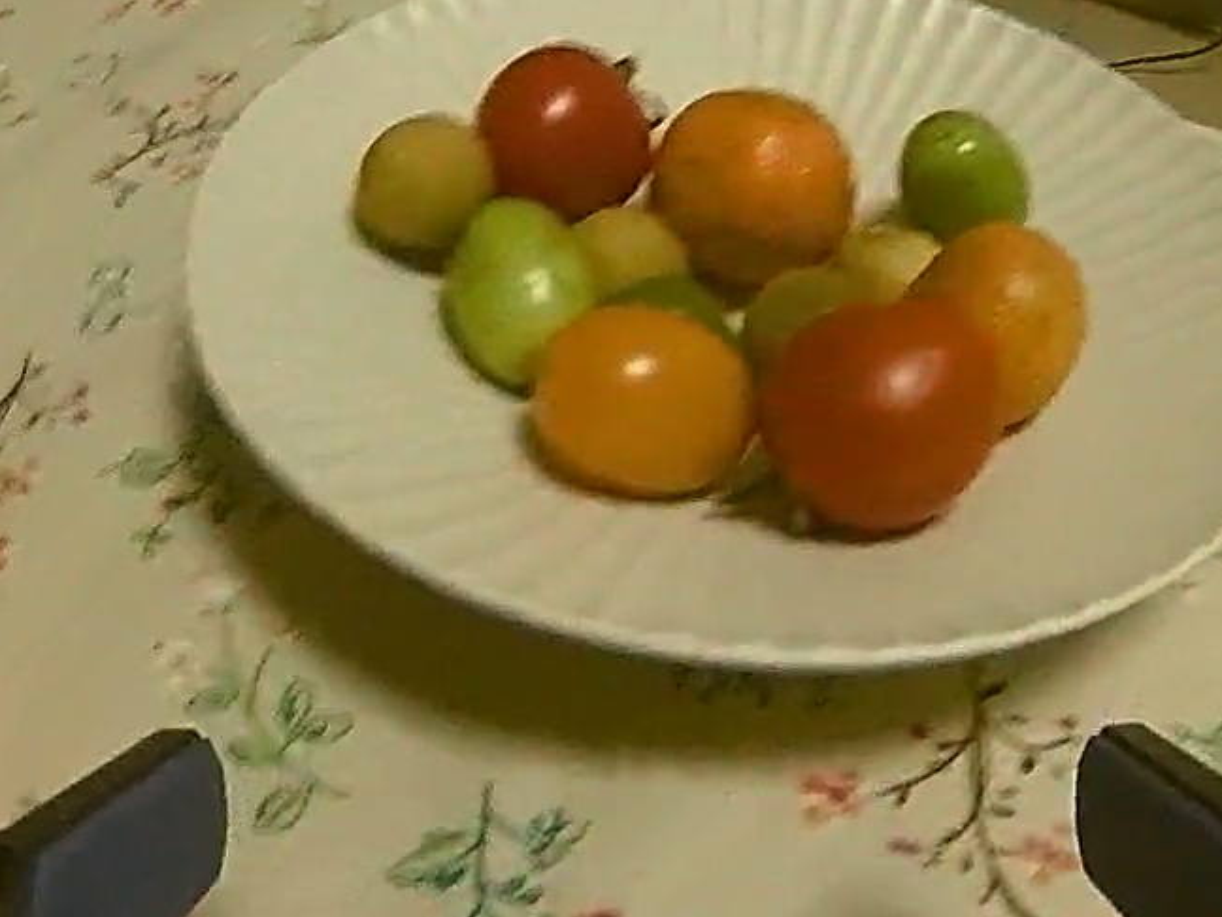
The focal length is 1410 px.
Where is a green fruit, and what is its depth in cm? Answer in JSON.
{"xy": [960, 170], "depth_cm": 27.0}
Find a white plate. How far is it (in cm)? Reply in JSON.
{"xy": [332, 366], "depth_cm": 23.4}
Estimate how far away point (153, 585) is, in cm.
23.7
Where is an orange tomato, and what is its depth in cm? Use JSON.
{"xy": [645, 400], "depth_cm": 22.2}
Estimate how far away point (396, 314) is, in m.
0.258
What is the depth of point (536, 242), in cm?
24.9
